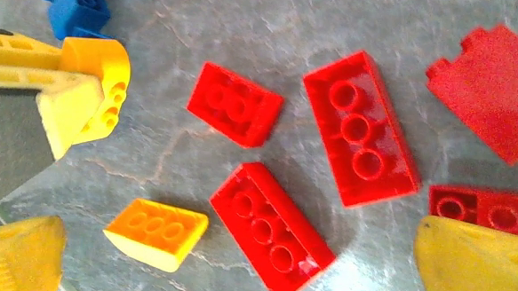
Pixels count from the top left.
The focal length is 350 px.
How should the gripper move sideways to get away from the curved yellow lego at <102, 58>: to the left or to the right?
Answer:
right
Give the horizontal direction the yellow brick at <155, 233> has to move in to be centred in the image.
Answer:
right
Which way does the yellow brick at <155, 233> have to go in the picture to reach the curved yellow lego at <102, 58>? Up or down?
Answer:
up
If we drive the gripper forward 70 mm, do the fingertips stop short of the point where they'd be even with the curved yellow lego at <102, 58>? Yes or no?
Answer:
Yes
